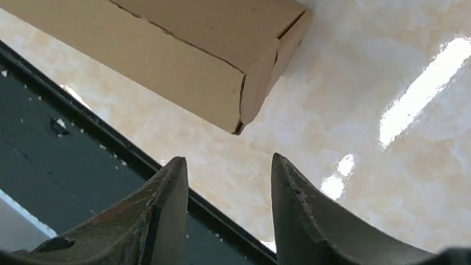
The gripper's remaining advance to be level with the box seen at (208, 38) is 5 centimetres.
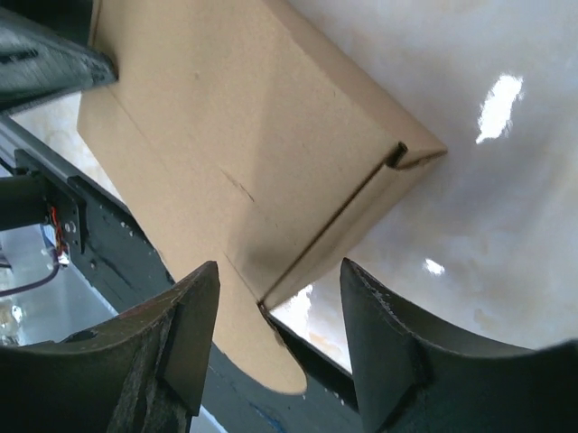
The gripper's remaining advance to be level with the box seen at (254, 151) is 3 centimetres.
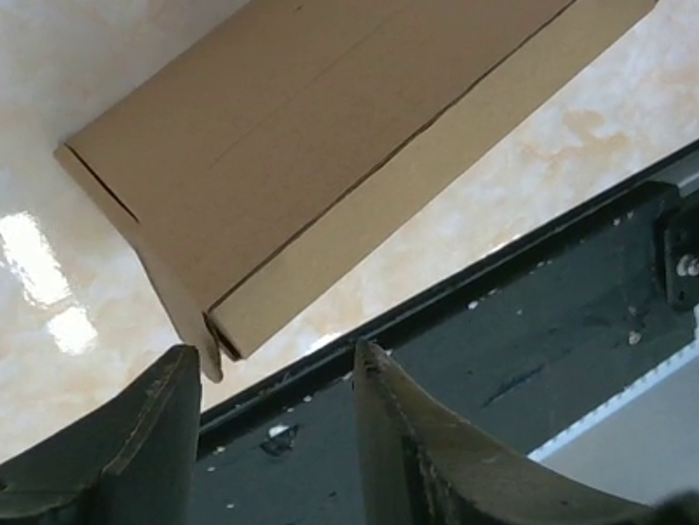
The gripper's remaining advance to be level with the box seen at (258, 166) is 4 centimetres.
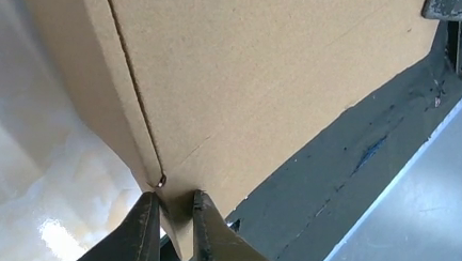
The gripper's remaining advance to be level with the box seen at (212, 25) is 2 centimetres.
